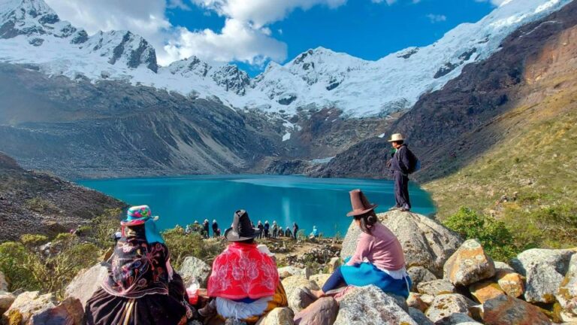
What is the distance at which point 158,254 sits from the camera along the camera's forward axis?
4.03 metres

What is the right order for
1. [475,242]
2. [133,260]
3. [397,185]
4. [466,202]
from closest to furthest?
[133,260], [475,242], [397,185], [466,202]

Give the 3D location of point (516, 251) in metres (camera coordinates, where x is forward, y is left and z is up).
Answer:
(11.19, -7.14, -2.79)

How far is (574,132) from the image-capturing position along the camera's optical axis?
35750mm

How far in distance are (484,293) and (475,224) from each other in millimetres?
8193

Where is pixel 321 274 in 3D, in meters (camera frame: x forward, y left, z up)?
(6.91, -0.63, -2.17)

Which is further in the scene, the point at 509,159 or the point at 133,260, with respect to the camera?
the point at 509,159

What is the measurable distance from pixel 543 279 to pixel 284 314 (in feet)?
13.9

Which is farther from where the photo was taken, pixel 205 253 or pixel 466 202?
pixel 466 202

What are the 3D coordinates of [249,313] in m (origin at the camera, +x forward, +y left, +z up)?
(4.40, 0.48, -1.85)

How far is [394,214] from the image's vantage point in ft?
28.7

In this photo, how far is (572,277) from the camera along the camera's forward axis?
5.16 m

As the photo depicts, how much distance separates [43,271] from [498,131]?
78.3m

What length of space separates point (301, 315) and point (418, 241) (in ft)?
14.8

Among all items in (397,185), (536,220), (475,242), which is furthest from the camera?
(536,220)

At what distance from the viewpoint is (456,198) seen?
48.4 meters

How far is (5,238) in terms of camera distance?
21422 mm

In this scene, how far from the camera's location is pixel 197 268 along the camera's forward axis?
651 cm

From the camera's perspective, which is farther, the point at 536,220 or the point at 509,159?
the point at 509,159

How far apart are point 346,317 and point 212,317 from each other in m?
1.89

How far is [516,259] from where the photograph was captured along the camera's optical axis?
6.36m

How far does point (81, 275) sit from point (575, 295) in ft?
23.2

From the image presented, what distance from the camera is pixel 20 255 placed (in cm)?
1240
